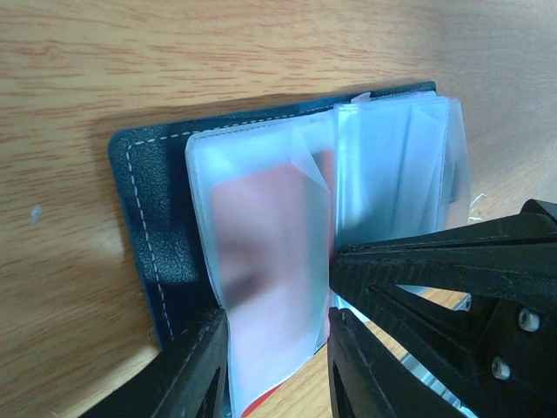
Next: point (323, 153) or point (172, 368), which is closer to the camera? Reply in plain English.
Point (172, 368) is closest.

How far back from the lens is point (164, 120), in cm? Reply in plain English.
Close to 8.7 cm.

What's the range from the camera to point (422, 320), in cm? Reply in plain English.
13.6 cm or so.

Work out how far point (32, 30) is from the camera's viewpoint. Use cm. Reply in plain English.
Close to 6.6 cm.

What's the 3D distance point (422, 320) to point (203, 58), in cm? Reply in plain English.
The distance is about 12.4 cm.

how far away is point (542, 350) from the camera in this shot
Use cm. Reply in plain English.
About 10.3 cm.

